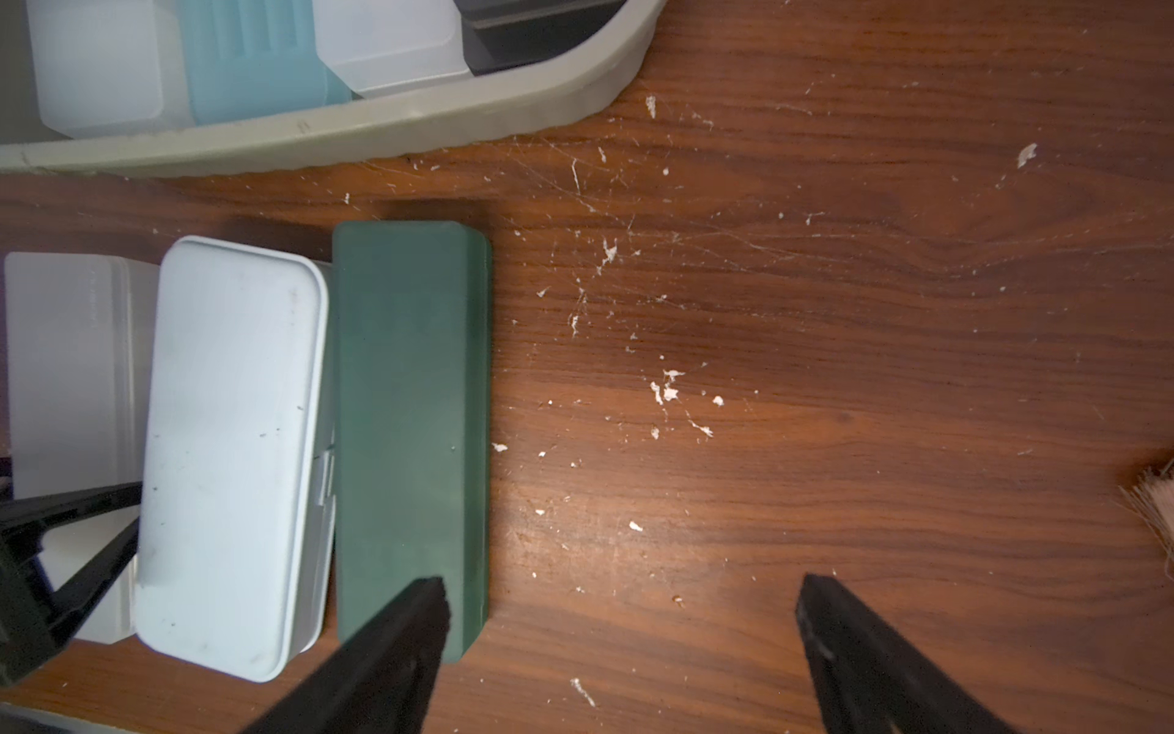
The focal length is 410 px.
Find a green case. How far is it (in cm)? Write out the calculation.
Location: (413, 279)
Edge pixels: (336, 440), (488, 442)
Size in the image = sqrt((488 - 336)^2 + (442 - 440)^2) = 152 px
Real size ≈ 7.4 cm
Distance from the camera = focal length * real size / size in the image = 410 * 7.4 / 152 = 20.0 cm
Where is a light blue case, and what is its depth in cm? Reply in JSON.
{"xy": [258, 72], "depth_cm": 20.2}
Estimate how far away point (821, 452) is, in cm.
19.9
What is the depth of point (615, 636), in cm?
21.4
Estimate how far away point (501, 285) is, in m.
0.214
